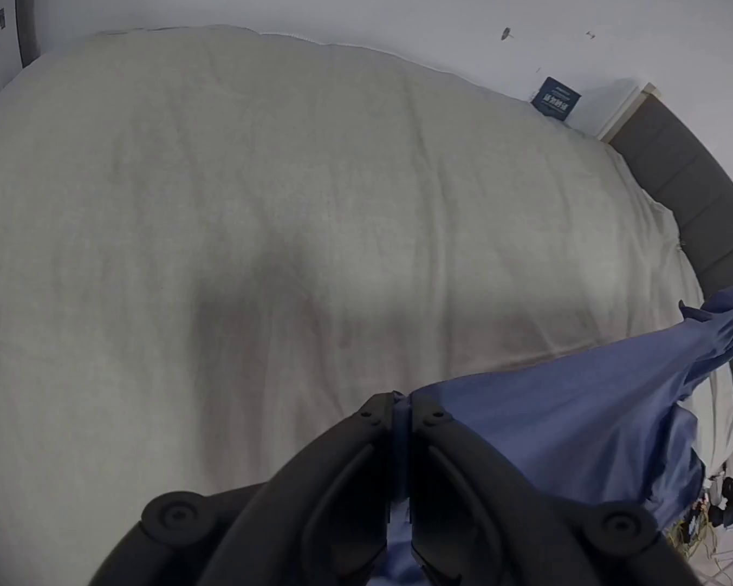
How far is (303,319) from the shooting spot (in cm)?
26.5

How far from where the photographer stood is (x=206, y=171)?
1.012 ft

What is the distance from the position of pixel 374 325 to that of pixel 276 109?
13.89 inches

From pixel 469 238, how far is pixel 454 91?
495 mm

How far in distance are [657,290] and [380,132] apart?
64.3 cm

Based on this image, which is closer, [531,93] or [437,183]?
[437,183]

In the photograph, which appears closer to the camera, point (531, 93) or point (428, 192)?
point (428, 192)

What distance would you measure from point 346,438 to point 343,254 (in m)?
0.238

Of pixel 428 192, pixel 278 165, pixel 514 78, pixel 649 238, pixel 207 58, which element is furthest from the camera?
pixel 514 78

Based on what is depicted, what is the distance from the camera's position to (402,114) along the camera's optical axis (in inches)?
18.61

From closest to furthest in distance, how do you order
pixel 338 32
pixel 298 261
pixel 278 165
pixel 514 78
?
1. pixel 298 261
2. pixel 278 165
3. pixel 338 32
4. pixel 514 78

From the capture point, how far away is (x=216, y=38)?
1.595 ft

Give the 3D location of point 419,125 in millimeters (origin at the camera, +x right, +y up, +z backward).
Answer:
(86, 288, -468)

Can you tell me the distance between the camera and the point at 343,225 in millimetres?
323

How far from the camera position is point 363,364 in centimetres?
26.2

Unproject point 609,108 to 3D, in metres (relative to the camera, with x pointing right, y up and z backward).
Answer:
(0.915, 0.703, -0.770)

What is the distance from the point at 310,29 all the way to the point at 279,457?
93.2 centimetres

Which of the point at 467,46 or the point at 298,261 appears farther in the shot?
the point at 467,46

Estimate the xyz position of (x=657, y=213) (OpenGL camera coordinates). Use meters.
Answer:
(0.840, 0.219, -0.591)

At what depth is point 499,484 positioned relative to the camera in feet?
0.181

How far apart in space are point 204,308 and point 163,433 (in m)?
0.110

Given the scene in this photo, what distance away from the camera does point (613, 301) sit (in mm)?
390

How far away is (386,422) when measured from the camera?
90 millimetres
